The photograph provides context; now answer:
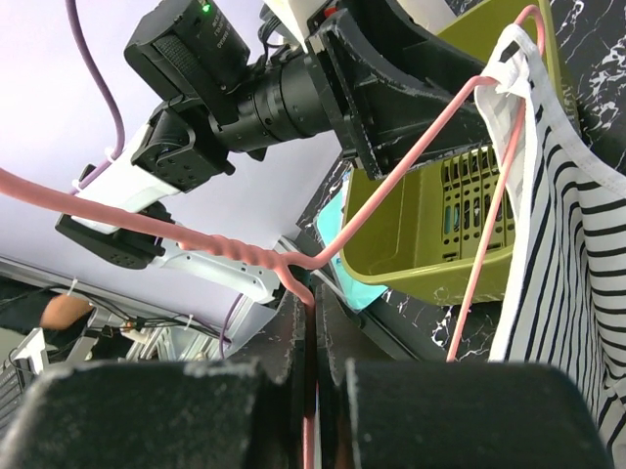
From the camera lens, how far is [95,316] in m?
0.830

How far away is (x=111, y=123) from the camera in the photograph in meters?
0.727

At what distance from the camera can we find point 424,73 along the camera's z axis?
0.267 metres

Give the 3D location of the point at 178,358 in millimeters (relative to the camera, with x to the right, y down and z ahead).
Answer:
(-420, 363, 1158)

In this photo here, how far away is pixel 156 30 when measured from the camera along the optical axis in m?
0.232

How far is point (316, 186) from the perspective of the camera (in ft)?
3.156

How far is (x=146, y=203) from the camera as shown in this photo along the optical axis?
408mm

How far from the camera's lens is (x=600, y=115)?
498 mm

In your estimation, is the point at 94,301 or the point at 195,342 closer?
the point at 94,301

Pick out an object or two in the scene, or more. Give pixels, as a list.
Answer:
- pink hanger [235, 253]

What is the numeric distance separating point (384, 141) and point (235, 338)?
32.11 inches

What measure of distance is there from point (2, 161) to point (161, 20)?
2.093 ft

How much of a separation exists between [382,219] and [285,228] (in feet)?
1.392

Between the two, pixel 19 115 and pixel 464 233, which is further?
pixel 19 115

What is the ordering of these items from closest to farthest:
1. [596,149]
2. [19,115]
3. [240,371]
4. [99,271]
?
1. [240,371]
2. [596,149]
3. [19,115]
4. [99,271]

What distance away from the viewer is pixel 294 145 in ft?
2.952

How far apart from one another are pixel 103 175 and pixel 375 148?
0.312 meters

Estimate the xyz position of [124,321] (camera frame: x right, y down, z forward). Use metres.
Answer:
(-0.434, 0.188, 0.859)
